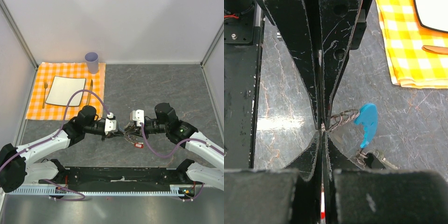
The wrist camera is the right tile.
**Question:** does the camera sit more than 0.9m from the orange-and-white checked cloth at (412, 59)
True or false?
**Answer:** false

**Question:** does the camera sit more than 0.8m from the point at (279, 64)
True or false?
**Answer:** false

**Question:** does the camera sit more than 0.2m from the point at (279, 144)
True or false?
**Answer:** true

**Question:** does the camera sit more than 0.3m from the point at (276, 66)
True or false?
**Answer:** true

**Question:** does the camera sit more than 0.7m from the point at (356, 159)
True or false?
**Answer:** false

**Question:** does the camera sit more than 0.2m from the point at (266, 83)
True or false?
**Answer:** true

